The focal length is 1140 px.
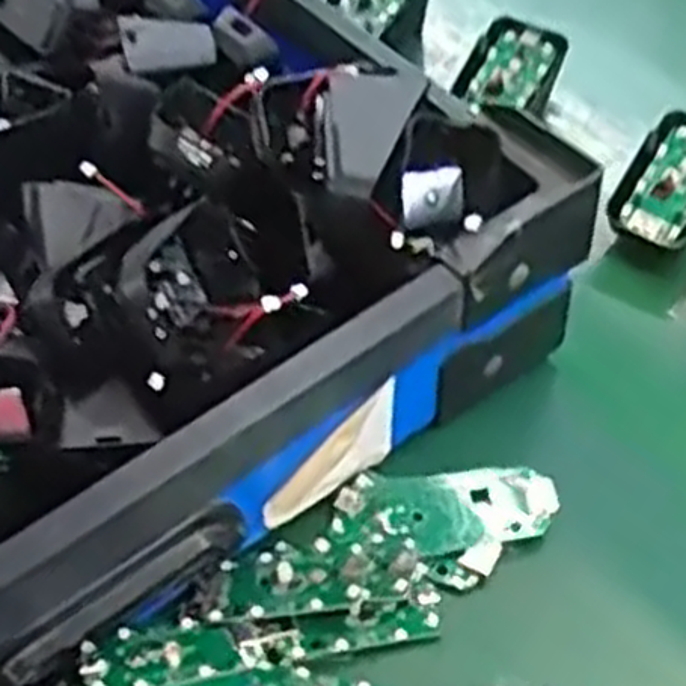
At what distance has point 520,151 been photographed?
0.444 metres

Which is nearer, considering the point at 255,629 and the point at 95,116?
the point at 255,629

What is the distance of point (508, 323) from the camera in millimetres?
444

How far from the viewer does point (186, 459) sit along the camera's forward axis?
364 millimetres

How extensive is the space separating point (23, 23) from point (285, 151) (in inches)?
6.93

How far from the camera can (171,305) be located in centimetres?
40.3

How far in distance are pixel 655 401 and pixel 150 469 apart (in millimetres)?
233

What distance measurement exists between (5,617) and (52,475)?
0.052m

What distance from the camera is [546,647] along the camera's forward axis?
0.401 m

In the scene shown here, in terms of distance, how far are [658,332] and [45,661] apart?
0.301m

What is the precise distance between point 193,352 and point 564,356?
0.179 metres

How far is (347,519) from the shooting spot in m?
0.427

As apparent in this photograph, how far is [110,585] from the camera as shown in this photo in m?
0.369

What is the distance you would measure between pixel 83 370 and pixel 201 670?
0.369ft

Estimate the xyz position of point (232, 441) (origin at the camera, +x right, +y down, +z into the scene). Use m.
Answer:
(-0.036, 0.032, 0.372)

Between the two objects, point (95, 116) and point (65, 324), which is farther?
point (95, 116)

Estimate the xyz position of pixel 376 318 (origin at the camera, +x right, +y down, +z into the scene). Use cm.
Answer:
(1.1, -0.8, 39.4)

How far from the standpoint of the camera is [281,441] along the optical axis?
0.389m

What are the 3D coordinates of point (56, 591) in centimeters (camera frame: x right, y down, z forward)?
(-9.0, 7.8, 35.3)

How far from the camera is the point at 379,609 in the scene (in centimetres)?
40.2
